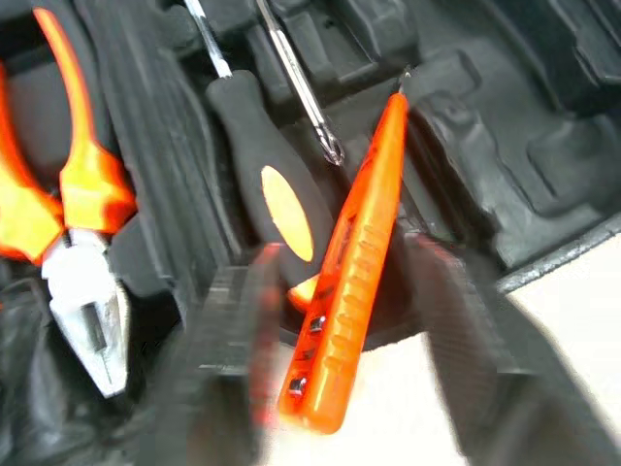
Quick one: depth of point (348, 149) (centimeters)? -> 12.4
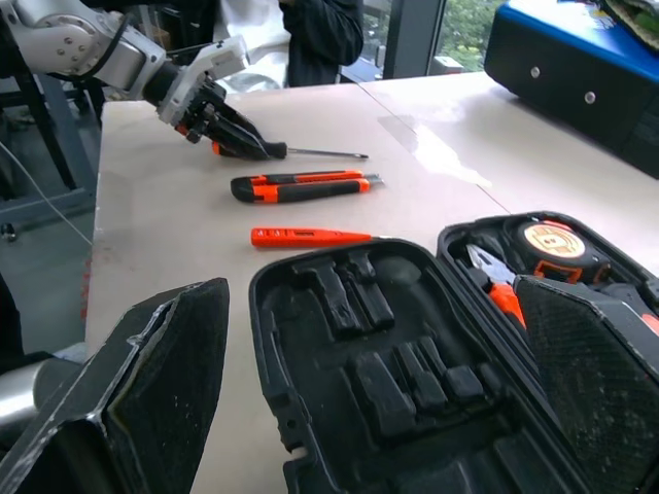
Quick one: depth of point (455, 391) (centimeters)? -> 22.6
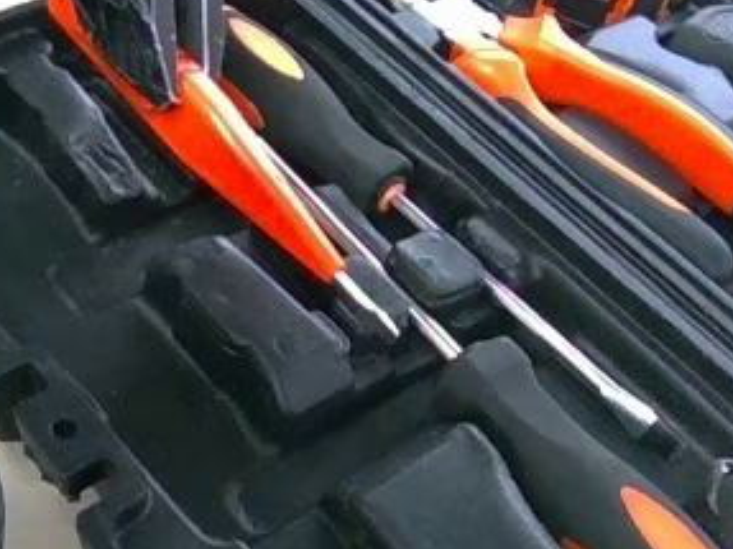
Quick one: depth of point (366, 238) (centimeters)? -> 25.1
